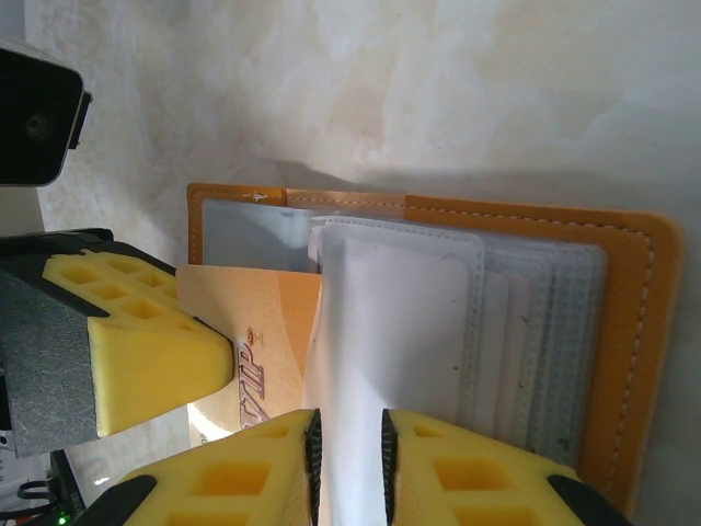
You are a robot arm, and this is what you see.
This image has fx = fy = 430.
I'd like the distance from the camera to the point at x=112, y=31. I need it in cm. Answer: Its depth is about 25.0 cm.
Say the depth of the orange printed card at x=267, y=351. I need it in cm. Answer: The depth is 12.4 cm.
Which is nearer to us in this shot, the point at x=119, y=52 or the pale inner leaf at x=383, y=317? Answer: The pale inner leaf at x=383, y=317, I think.
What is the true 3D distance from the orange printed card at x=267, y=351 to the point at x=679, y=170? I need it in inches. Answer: The distance is about 4.1 in.
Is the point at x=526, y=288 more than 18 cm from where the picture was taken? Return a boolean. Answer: false
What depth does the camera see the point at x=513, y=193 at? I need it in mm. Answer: The depth is 91 mm.
